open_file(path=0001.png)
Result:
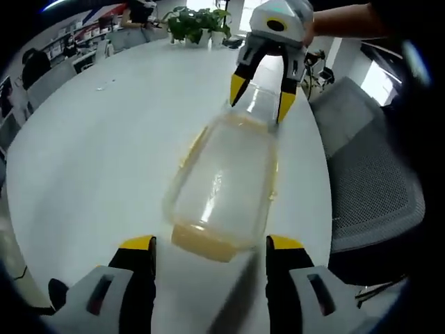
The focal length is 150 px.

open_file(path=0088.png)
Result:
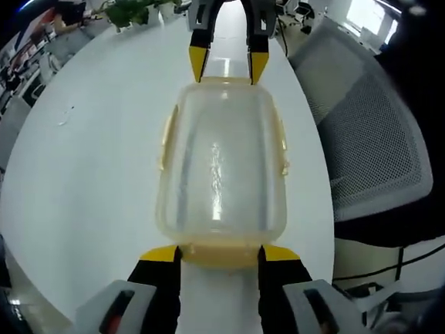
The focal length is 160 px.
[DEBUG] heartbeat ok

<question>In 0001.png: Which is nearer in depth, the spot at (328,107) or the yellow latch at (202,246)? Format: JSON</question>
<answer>{"result": "yellow latch at (202,246)"}</answer>
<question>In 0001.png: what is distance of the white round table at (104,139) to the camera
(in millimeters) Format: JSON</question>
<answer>{"result_mm": 194}</answer>
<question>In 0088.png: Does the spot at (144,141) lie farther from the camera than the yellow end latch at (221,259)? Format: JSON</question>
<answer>{"result": true}</answer>
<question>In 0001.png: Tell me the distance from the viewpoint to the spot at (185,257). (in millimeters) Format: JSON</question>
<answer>{"result_mm": 125}</answer>
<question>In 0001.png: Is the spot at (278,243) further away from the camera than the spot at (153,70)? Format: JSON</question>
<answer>{"result": false}</answer>
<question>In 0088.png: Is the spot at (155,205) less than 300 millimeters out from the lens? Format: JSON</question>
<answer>{"result": true}</answer>
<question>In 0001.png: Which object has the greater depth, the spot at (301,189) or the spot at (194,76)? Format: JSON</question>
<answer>{"result": "spot at (194,76)"}</answer>
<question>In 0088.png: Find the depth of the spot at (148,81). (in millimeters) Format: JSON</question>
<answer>{"result_mm": 310}</answer>
